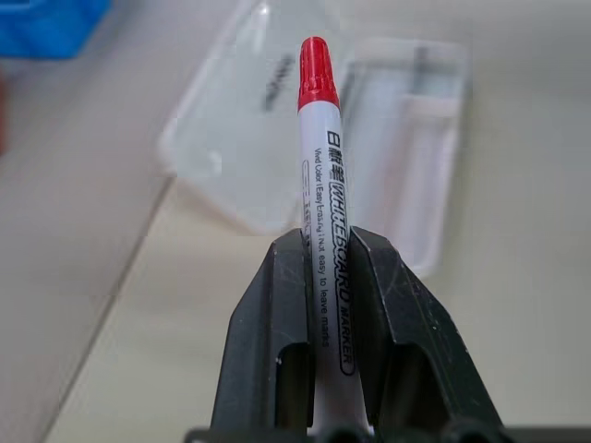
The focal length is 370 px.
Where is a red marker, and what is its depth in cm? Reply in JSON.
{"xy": [339, 405], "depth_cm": 7.4}
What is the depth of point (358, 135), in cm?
26.3
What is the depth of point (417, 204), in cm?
23.0
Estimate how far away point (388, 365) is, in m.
0.06
